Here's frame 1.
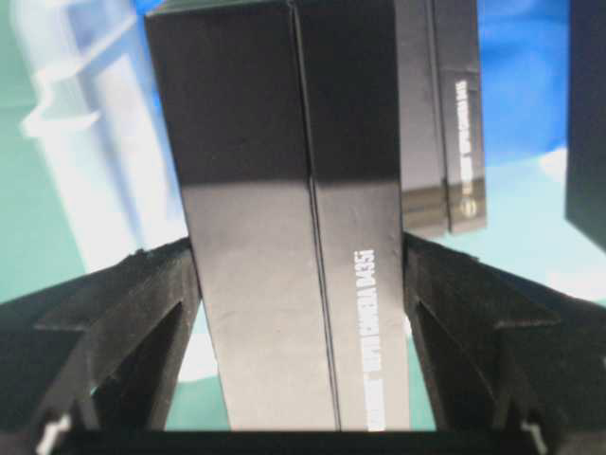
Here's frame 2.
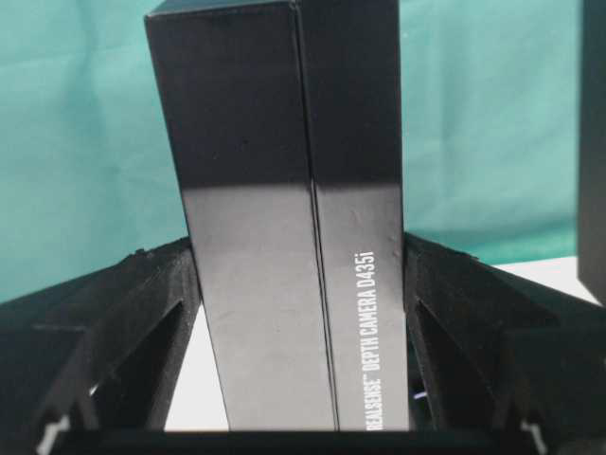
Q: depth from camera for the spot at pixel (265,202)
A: 14.7 cm
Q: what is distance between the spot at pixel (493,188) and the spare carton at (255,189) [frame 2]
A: 41.0 cm
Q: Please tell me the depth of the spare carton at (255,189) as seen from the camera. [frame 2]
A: 14.5 cm
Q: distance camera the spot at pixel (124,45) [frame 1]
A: 30.2 cm
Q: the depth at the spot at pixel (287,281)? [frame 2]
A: 15.6 cm
